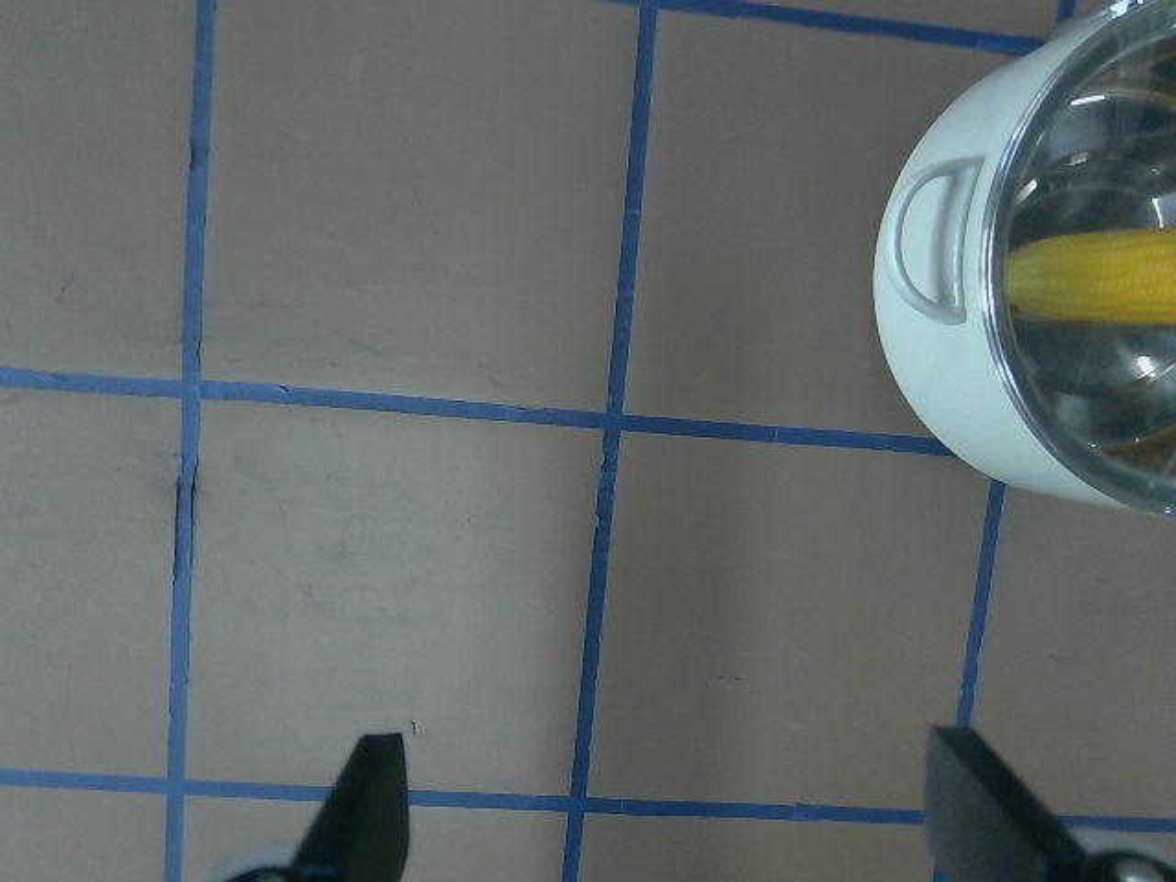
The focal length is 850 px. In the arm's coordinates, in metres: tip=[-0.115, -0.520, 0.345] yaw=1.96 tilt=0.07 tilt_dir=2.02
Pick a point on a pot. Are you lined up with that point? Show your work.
Pot: at (947, 395)
Going straight down, the gripper lands at: (574, 483)
Error right in the picture: about 0.186 m
Error up in the picture: about 0.052 m
Picture right, in the arm's axes = (cos(yaw), sin(yaw)) = (cos(1.96), sin(1.96)) = (-0.379, 0.925)
Picture up, in the arm's axes = (-sin(yaw), cos(yaw)) = (-0.925, -0.379)
Move = error right * picture right + error up * picture up = 0.186 * (-0.379, 0.925) + 0.052 * (-0.925, -0.379) = (-0.119, 0.152) m
Target = tip + move = (-0.115, -0.520) + (-0.119, 0.152) = (-0.234, -0.368) m
Distance to move = sqrt((-0.119)^2 + 0.152^2) = 0.193 m
Lined up (within 0.02 m)? 0.193 >= 0.02, so no
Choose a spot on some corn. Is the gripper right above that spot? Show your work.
Corn: at (1096, 276)
Going straight down, the gripper lands at: (574, 483)
Error right in the picture: about 0.258 m
Error up in the picture: about 0.110 m
Picture right, in the arm's axes = (cos(yaw), sin(yaw)) = (cos(1.96), sin(1.96)) = (-0.379, 0.925)
Picture up, in the arm's axes = (-sin(yaw), cos(yaw)) = (-0.925, -0.379)
Move = error right * picture right + error up * picture up = 0.258 * (-0.379, 0.925) + 0.110 * (-0.925, -0.379) = (-0.200, 0.197) m
Target = tip + move = (-0.115, -0.520) + (-0.200, 0.197) = (-0.315, -0.323) m
Distance to move = sqrt((-0.200)^2 + 0.197^2) = 0.281 m
Lined up (within 0.02 m)? 0.281 >= 0.02, so no
